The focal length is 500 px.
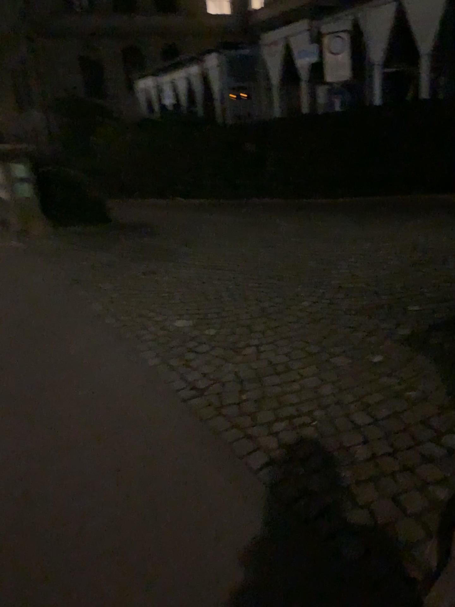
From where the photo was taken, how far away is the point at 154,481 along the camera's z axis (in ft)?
6.49

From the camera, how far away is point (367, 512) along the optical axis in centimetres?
171

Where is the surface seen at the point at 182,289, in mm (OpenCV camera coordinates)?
(-362, -62, 4141)

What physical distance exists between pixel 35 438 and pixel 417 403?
5.73ft

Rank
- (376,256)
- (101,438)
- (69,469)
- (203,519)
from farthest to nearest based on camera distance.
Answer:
(376,256), (101,438), (69,469), (203,519)

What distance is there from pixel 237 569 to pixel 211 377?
123cm

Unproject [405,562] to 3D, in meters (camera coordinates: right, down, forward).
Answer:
(0.54, 0.80, 1.52)

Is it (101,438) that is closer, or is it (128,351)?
(101,438)

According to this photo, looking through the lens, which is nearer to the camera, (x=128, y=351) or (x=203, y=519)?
(x=203, y=519)

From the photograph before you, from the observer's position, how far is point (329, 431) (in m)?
2.16

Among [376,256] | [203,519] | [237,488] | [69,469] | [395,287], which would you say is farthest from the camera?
[376,256]

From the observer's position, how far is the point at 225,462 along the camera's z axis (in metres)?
2.05

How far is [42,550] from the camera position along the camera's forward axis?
172 cm

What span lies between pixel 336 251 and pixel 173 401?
9.34 ft

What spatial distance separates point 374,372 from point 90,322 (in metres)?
2.02

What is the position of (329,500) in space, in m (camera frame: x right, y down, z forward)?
(0.37, 0.72, 1.79)

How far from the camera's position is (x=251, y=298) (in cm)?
380

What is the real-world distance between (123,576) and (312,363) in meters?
1.50

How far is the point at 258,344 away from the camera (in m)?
3.05

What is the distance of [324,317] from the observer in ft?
10.9

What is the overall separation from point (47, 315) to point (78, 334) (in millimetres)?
536

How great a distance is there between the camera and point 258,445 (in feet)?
6.98

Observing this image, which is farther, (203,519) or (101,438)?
(101,438)
